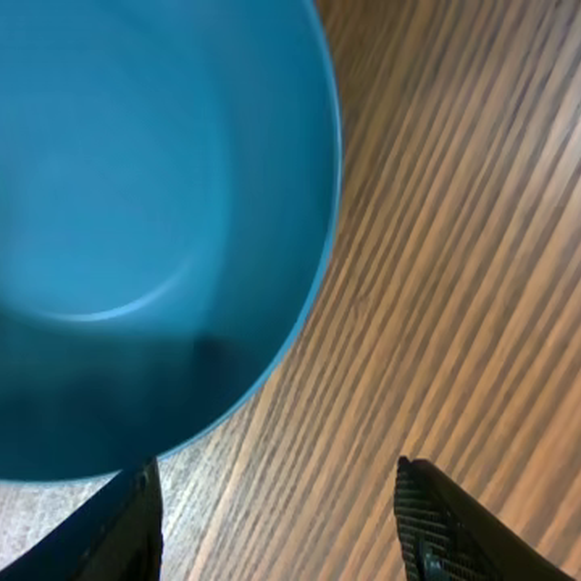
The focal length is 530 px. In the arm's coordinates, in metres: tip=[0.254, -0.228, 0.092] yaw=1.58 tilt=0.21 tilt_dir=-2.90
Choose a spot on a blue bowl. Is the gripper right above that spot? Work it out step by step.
Blue bowl: at (62, 155)
Where the gripper would land: (307, 318)
Offset right in the image ~ -0.091 m
Offset up in the image ~ 0.060 m
Image right, in the arm's axes = (cos(yaw), sin(yaw)) = (cos(1.58), sin(1.58)) = (-0.009, 1.000)
Image up, in the arm's axes = (-sin(yaw), cos(yaw)) = (-1.000, -0.009)
Move = offset right * image right + offset up * image up = -0.091 * (-0.009, 1.000) + 0.060 * (-1.000, -0.009) = (-0.059, -0.092) m
Goal = tip + move = (0.254, -0.228) + (-0.059, -0.092) = (0.195, -0.320) m
Length of the move = sqrt((-0.059)**2 + (-0.092)**2) = 0.109 m
Lined up (within 0.02 m)? 0.109 >= 0.02, so no
